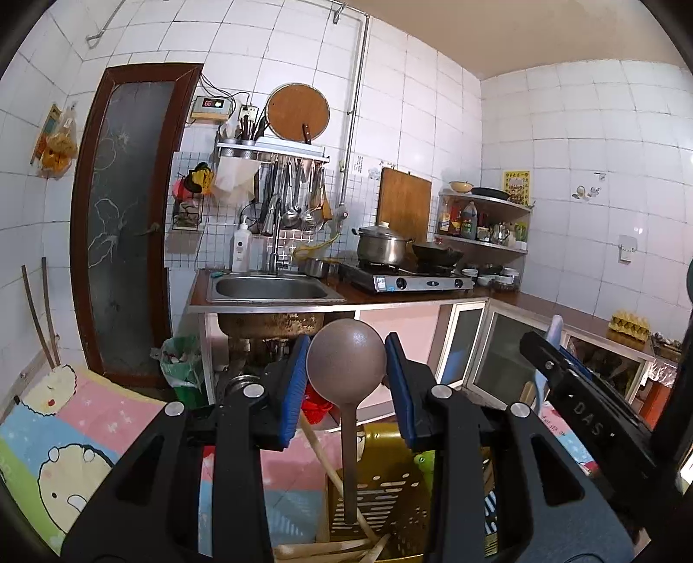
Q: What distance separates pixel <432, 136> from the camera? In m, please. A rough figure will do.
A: Close to 1.74 m.
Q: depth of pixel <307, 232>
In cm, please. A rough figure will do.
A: It's 142 cm away.
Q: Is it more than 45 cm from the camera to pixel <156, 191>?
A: Yes.
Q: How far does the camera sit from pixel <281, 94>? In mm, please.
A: I'd say 1193 mm.
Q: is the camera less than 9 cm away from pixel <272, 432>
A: Yes.
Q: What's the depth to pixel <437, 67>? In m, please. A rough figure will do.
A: 1.64 m or so.
